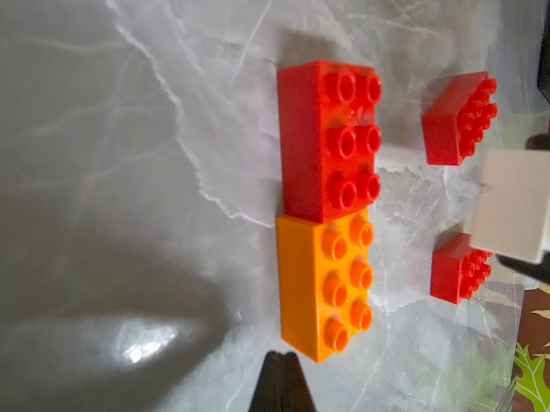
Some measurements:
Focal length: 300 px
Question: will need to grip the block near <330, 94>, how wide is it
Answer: It measures about 0.037m.

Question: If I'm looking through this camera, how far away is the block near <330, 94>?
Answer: Estimated at 0.094m.

